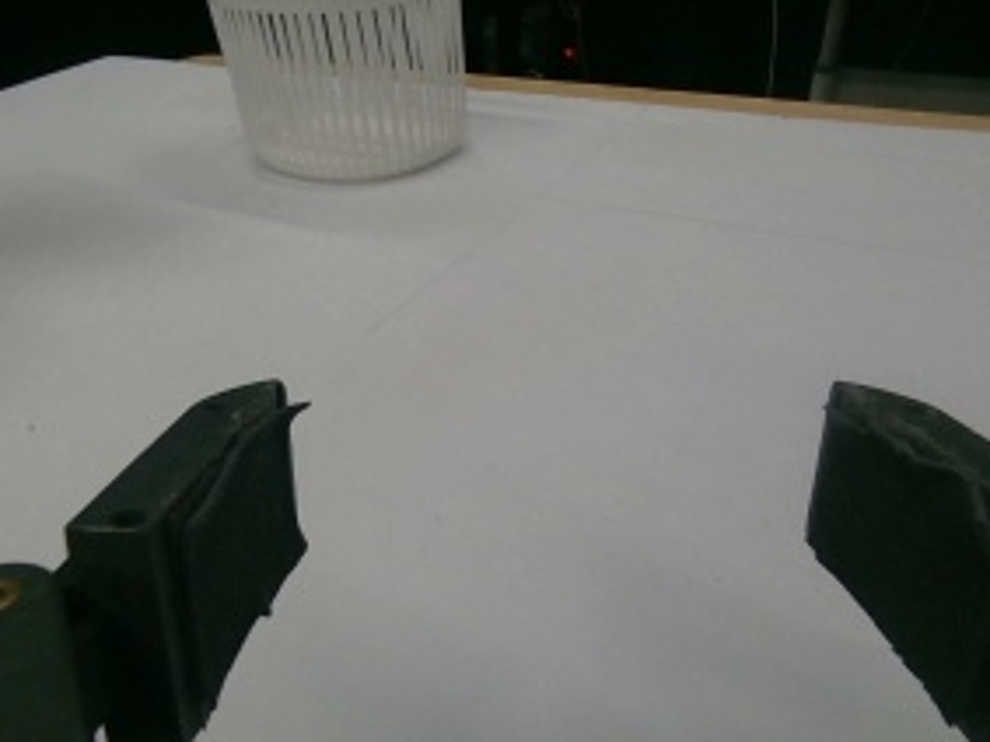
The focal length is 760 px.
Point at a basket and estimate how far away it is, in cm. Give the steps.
Pixel: (337, 78)
Endpoints: (232, 85), (463, 85)
Apparent size = 463 - 232 = 231 px
Real size ≈ 11.7 cm
Depth = focal length × real size / apparent size = 760 × 11.7 / 231 = 38.5 cm
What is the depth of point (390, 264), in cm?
31.5
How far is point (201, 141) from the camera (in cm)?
46.1
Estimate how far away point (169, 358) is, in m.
0.267
